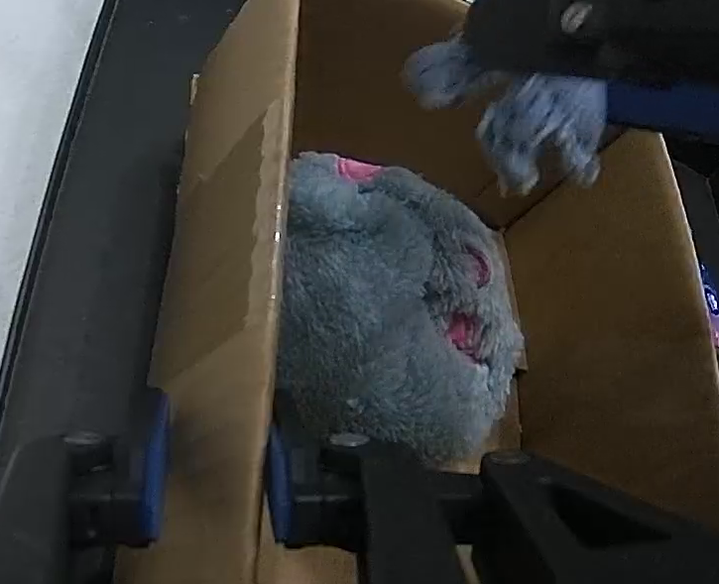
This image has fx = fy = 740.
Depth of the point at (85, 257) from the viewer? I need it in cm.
22.2 centimeters
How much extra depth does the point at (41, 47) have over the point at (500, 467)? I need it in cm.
15.8 centimeters
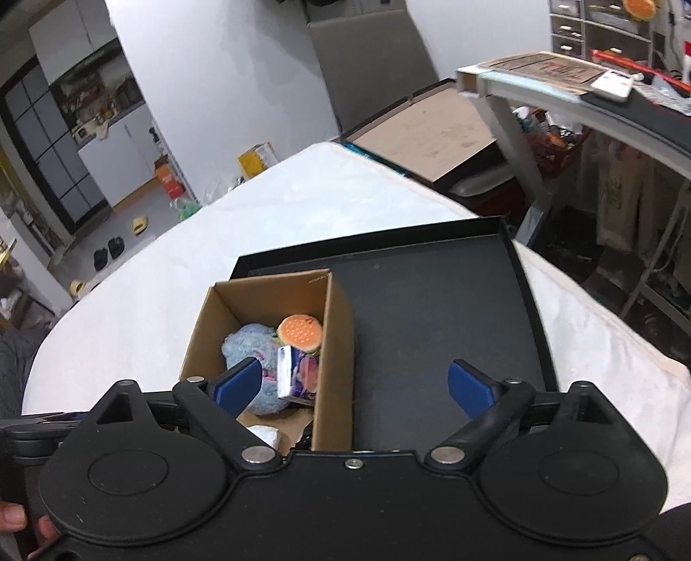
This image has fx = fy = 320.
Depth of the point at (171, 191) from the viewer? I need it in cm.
187.5 centimeters
